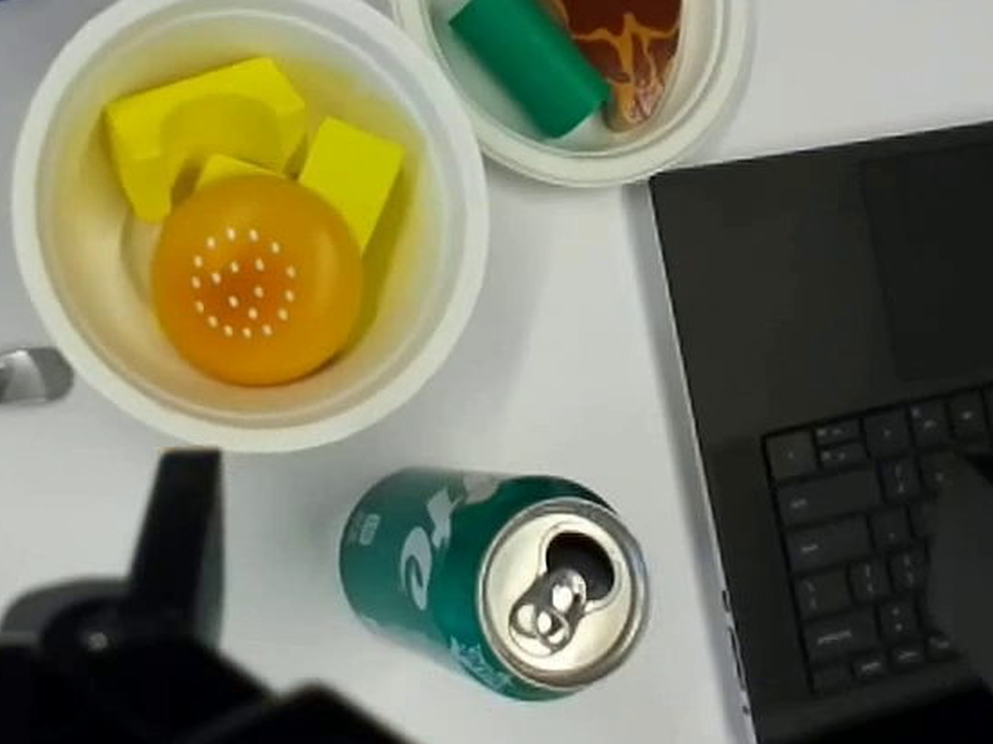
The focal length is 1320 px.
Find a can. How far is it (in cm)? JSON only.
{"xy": [491, 564], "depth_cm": 36.7}
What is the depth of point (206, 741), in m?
0.093
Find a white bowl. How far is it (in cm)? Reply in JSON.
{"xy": [211, 18], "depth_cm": 41.8}
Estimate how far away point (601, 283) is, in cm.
52.1
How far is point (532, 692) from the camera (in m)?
0.379
